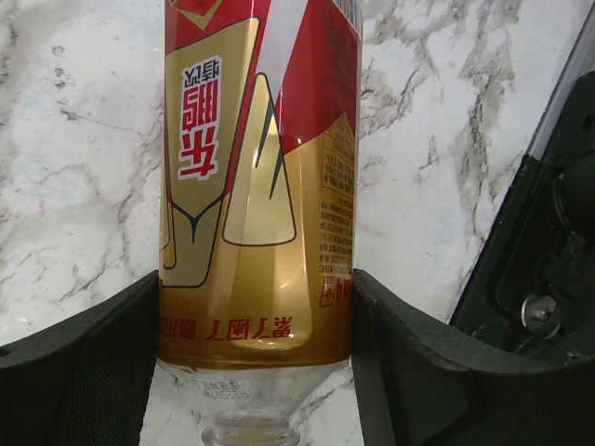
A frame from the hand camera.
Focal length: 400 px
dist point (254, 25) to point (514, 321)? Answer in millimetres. 242
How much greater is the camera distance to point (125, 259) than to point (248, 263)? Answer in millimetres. 95
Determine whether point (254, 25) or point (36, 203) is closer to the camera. point (254, 25)
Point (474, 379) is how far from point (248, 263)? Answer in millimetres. 65
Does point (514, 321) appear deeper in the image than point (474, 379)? yes
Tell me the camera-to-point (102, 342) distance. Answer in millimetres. 86
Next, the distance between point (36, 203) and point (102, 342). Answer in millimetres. 144
